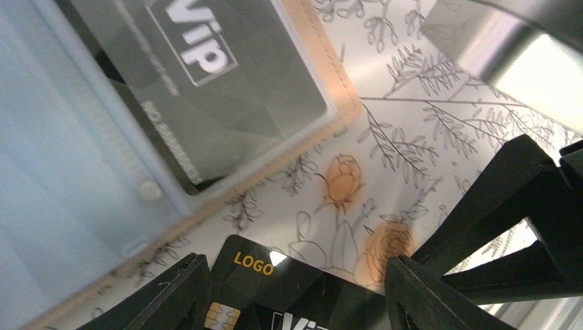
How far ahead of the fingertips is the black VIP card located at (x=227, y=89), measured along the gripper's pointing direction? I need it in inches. 1.0
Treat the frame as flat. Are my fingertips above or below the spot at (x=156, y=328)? above
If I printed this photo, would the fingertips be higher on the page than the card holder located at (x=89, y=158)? no
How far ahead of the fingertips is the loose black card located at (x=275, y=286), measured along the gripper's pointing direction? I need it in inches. 0.3
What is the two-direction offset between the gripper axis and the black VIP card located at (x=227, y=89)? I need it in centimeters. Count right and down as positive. (-2.3, -5.3)
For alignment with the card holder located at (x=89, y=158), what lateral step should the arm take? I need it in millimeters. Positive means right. -61
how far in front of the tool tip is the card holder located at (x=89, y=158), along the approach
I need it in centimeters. 0.6
